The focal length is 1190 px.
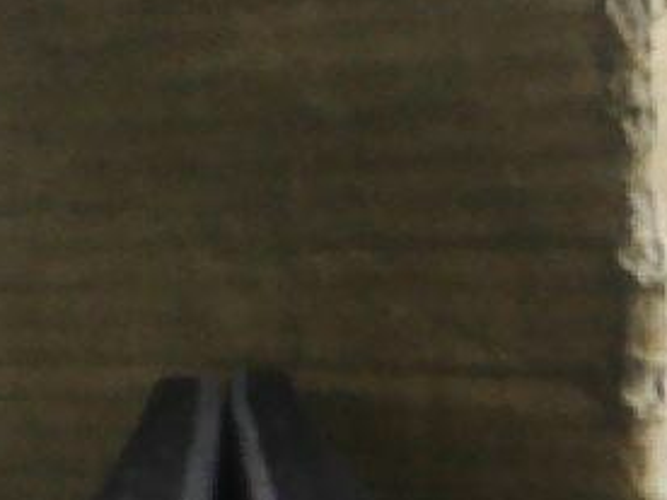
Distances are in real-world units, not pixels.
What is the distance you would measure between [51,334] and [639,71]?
0.069 meters

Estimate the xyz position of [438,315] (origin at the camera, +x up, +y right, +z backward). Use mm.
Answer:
(-6, 10, -116)

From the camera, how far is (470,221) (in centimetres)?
11.3

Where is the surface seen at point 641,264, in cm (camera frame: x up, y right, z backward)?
(-0.1, 2.7, -11.0)

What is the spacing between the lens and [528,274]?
113mm

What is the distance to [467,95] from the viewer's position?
4.34 inches

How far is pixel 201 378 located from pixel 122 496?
0.075 ft

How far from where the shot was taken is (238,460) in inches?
3.97

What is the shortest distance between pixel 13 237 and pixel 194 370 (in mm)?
26

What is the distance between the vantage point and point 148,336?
12.9 centimetres

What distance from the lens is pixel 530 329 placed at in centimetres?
11.4

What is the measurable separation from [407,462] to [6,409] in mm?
48

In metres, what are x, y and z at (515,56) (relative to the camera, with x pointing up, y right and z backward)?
(0.017, 0.016, -0.108)

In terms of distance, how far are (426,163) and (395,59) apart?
0.033ft

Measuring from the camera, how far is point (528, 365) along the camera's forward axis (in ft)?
0.376

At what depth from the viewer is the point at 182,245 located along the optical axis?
12.4 centimetres

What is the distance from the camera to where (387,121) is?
0.113 meters

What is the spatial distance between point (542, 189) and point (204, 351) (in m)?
0.040
